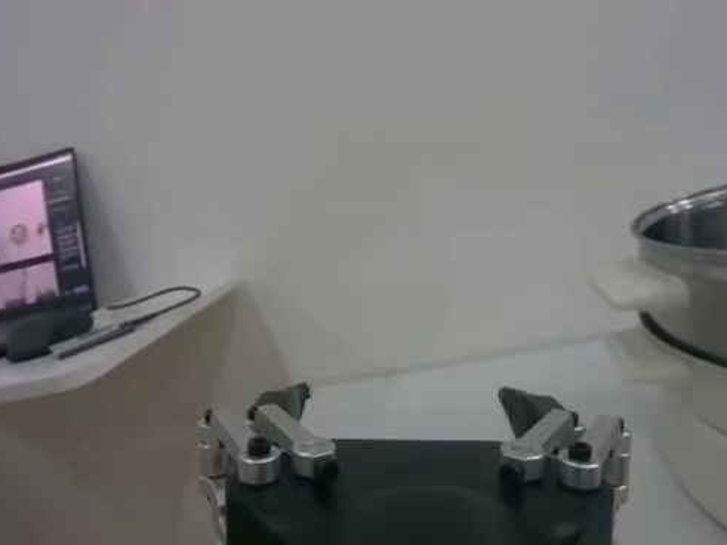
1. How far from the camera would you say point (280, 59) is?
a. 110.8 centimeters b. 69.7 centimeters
b. 69.7 centimeters
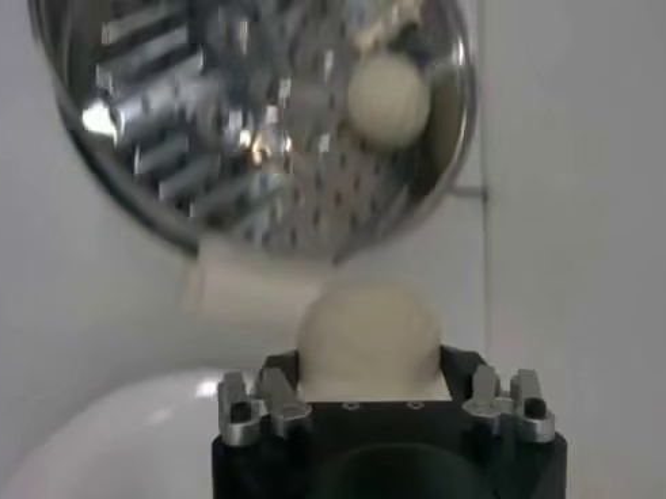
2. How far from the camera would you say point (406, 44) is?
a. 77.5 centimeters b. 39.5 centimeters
b. 39.5 centimeters
